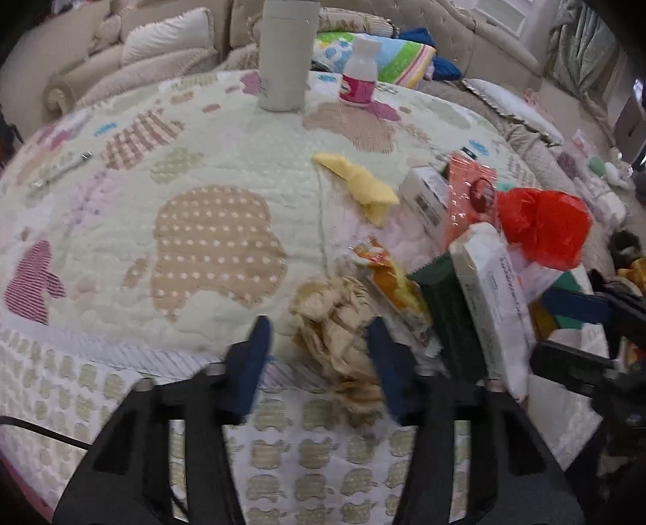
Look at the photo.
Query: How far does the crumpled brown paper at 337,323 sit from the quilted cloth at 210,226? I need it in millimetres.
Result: About 118mm
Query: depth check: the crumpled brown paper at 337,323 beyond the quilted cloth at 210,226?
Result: No
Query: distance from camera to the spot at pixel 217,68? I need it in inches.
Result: About 27.8in
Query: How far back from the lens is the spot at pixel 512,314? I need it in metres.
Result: About 0.114m
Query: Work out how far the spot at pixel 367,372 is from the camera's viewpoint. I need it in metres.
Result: About 0.108m
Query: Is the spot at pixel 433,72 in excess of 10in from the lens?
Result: Yes
